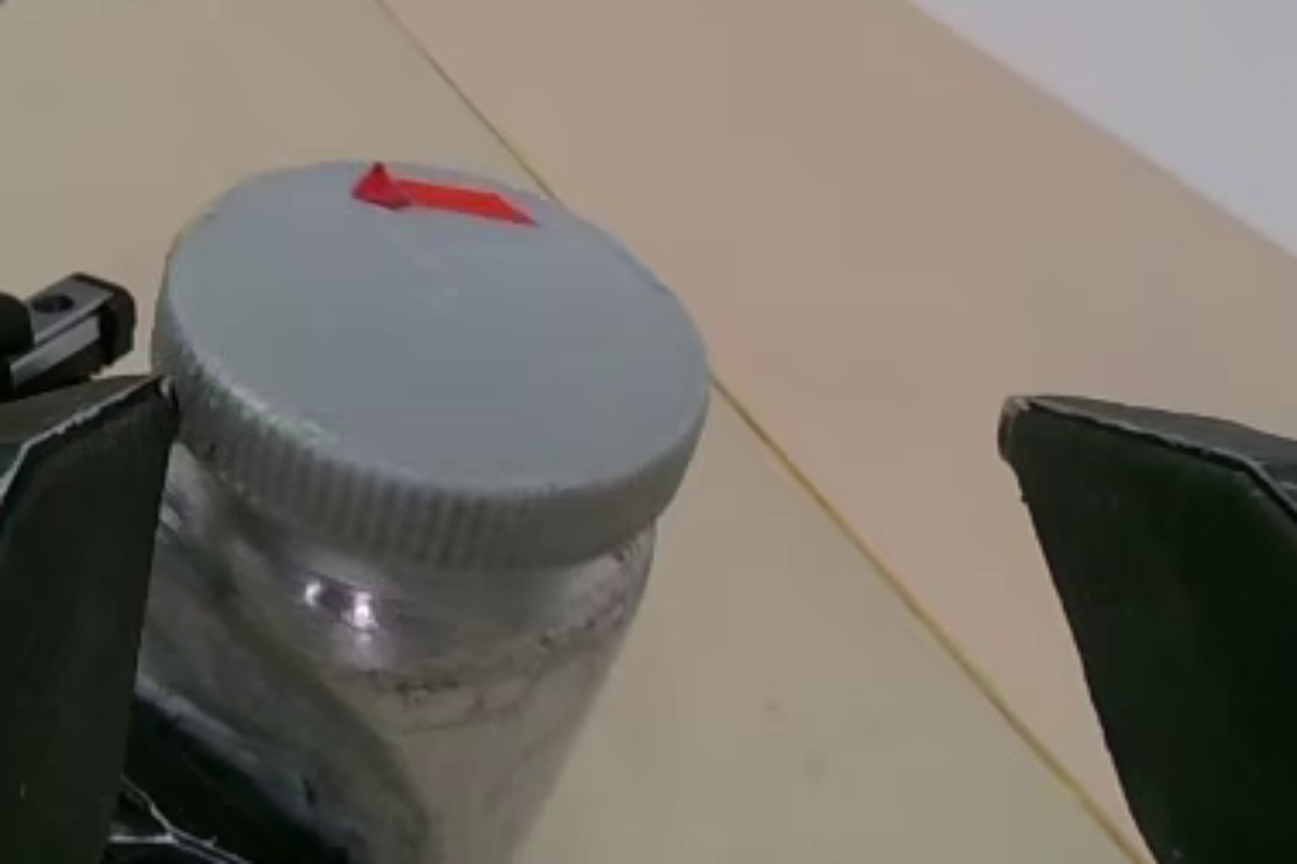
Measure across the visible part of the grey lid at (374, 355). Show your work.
Physical span ≈ 4.7 cm
Endpoints: (158, 302), (696, 436)
Span in the image = √((696 - 158)² + (436 - 302)²) = 554 px
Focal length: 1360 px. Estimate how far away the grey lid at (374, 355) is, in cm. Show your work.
Depth = focal length × physical span / span in the image = 1360 × 4.7 / 554 = 11.5 cm
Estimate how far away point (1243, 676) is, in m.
0.074
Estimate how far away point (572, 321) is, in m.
0.128
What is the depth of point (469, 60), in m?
0.630
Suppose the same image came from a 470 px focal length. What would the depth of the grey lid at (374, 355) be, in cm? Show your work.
Depth = focal length × physical span / span in the image = 470 × 4.7 / 554 = 4.0 cm
